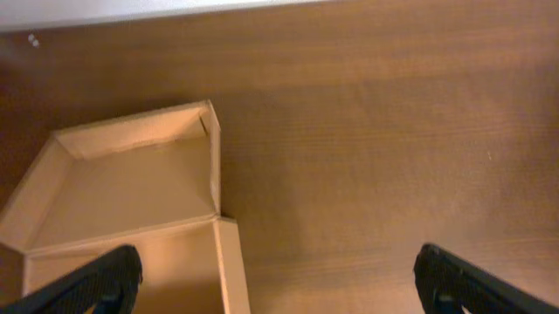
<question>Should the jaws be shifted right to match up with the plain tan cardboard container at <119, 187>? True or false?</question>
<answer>False</answer>
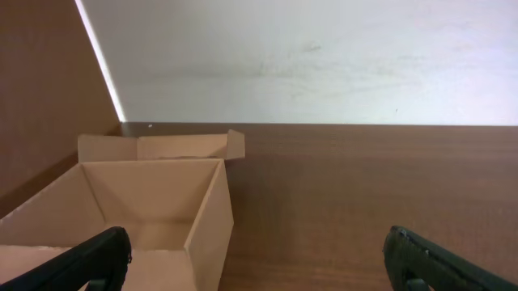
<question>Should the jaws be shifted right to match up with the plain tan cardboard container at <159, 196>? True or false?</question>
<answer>False</answer>
